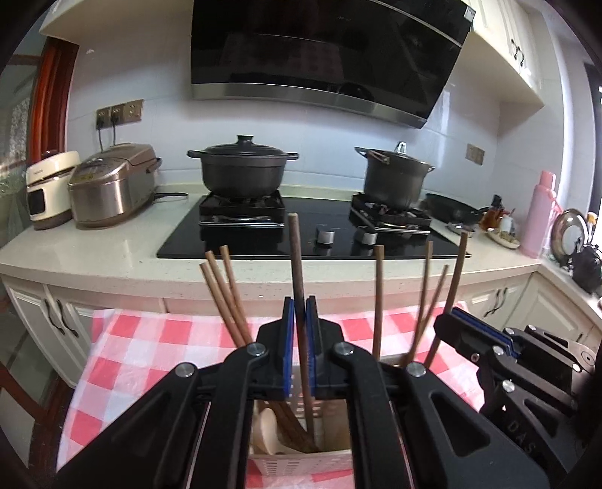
Between the spot at pixel (x=206, y=294) and the spot at pixel (x=256, y=140), the nearer to the camera turns out to be the spot at pixel (x=206, y=294).
Seen from the camera, of the spot at pixel (x=320, y=368) and the spot at pixel (x=482, y=232) the further one is the spot at pixel (x=482, y=232).
As far as I can tell, the spot at pixel (x=222, y=272) is 378 mm from the camera.
A string stretched from the spot at pixel (x=320, y=368) to the spot at pixel (x=206, y=294) would measure 328 mm.
Of the spot at pixel (x=277, y=194) and the spot at pixel (x=259, y=177), the lower depth value goes to the spot at pixel (x=259, y=177).
Going straight from the spot at pixel (x=256, y=140) to the spot at pixel (x=259, y=177) covers 372 mm.
The vector from the spot at pixel (x=222, y=272) to the spot at pixel (x=277, y=194) has a length of 353 mm.
